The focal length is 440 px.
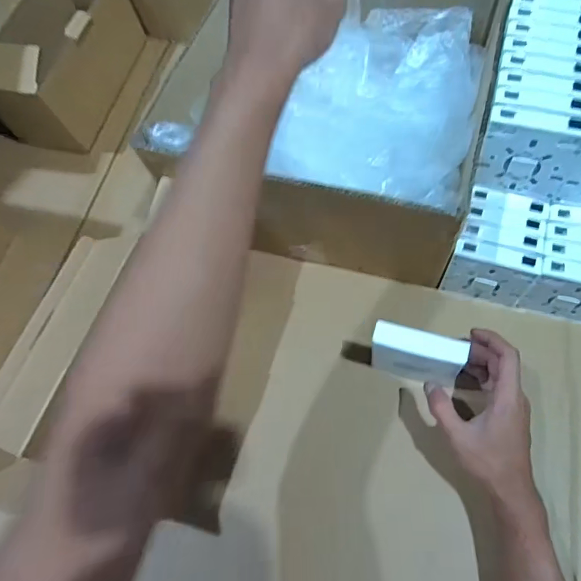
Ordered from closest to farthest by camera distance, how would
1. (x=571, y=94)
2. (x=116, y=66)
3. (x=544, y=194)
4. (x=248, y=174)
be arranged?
(x=248, y=174)
(x=571, y=94)
(x=544, y=194)
(x=116, y=66)

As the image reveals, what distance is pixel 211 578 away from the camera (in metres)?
0.400

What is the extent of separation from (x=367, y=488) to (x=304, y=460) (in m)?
0.069

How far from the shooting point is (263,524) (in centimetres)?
41.6

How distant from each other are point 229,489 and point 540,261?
373mm

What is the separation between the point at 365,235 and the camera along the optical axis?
474mm

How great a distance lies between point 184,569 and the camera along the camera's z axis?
40.1cm

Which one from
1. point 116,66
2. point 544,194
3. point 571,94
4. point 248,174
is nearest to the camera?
point 248,174

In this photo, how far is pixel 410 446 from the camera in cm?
42.2

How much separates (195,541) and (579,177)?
19.42 inches

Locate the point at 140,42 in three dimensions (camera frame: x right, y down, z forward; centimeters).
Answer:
(-20.4, -35.0, 69.2)

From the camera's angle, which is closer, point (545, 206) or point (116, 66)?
point (545, 206)

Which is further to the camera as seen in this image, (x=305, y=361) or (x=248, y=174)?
(x=305, y=361)

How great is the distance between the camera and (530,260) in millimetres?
398

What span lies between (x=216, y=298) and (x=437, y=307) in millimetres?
280

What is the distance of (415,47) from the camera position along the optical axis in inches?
20.96

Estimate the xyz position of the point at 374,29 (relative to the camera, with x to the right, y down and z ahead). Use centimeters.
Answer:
(10.8, -31.9, 54.9)

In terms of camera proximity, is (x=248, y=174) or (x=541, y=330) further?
(x=541, y=330)

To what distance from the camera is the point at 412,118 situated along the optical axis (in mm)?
504

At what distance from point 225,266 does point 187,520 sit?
0.879ft

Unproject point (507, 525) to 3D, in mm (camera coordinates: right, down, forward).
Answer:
(180, 195, 331)

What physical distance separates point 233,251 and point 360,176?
0.214 m

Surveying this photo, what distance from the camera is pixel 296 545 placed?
0.407 metres
